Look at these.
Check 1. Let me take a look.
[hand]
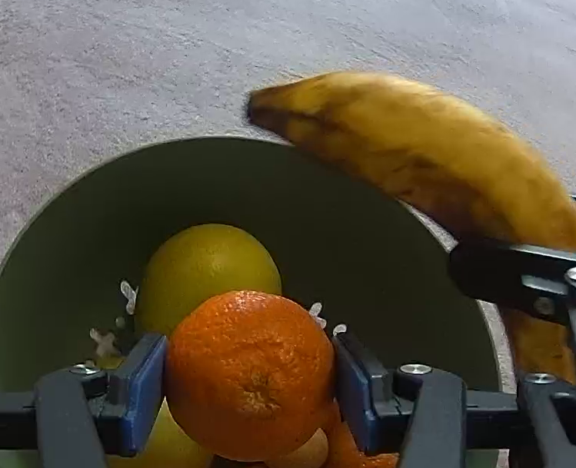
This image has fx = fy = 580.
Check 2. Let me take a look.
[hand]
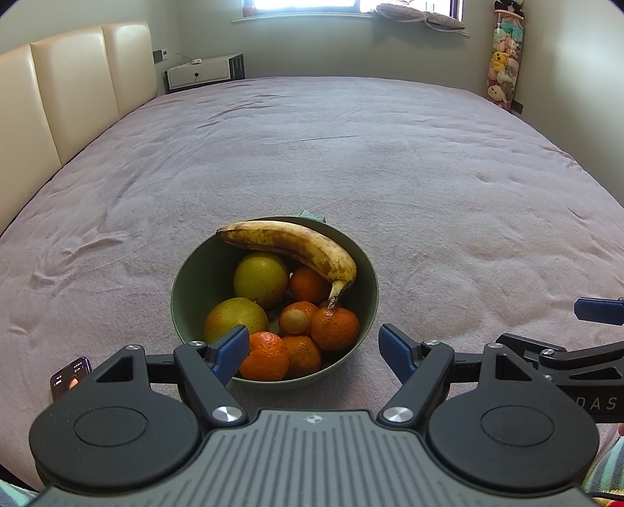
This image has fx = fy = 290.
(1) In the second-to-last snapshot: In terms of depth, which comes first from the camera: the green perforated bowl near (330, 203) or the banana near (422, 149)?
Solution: The banana
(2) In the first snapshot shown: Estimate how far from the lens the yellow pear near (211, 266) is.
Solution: 9.0 inches
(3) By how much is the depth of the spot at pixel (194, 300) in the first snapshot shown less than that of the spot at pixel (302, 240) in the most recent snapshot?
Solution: 3.1 inches
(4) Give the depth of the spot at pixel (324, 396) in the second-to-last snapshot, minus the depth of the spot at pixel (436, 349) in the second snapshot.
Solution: 1.7 inches
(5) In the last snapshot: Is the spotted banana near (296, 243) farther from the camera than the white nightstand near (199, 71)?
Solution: No
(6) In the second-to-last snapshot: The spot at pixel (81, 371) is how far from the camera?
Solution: 4.2 inches
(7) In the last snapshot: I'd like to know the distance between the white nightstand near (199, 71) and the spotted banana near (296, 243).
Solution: 74.3 inches
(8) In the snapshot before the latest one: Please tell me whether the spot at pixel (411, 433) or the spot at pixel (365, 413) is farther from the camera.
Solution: The spot at pixel (365, 413)
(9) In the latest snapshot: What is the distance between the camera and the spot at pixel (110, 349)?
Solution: 10.9 inches
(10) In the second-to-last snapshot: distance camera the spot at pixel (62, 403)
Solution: 3.5 inches
